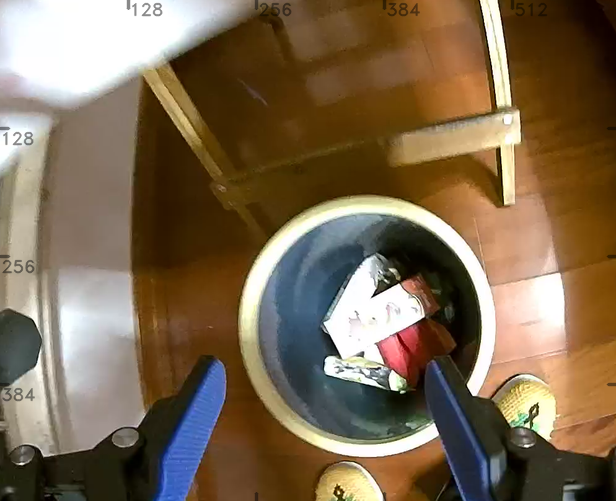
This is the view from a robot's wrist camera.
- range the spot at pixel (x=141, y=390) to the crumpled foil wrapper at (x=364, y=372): 44 centimetres
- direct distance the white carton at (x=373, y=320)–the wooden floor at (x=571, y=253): 32 centimetres
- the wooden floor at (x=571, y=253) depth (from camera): 47 centimetres
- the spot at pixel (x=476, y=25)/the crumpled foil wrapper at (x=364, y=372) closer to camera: The crumpled foil wrapper at (x=364, y=372)
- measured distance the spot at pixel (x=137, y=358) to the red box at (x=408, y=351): 49 centimetres
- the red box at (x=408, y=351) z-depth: 48 centimetres
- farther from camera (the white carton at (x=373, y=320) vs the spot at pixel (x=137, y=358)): The spot at pixel (x=137, y=358)
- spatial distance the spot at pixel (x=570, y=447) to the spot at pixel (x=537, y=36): 71 centimetres
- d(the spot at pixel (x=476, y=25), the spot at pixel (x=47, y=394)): 99 centimetres
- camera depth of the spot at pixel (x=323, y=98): 69 centimetres
